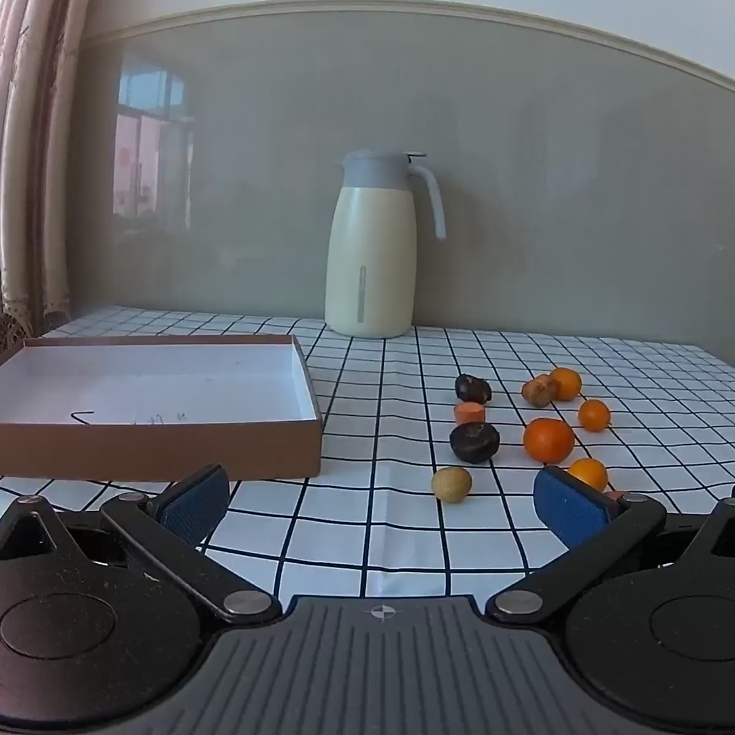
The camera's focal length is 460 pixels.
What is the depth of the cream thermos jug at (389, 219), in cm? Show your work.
Actual size: about 26.6 cm
Edges: (376, 338), (397, 153)
Apparent size = sqrt((397 - 376)^2 + (338 - 153)^2) = 186 px
Depth = focal length * actual size / apparent size = 460 * 26.6 / 186 = 65.8 cm
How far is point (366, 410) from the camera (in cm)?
44.3
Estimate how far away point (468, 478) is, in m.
0.305
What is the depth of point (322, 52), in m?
0.647
